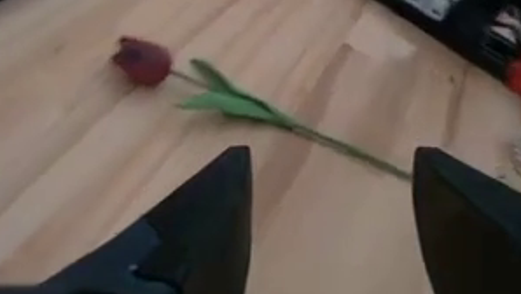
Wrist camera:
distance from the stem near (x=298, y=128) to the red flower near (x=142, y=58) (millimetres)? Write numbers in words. One hundred forty-six millimetres
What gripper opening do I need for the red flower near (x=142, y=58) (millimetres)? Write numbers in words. Forty-five millimetres
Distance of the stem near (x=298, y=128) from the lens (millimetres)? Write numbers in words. Four hundred ninety-seven millimetres
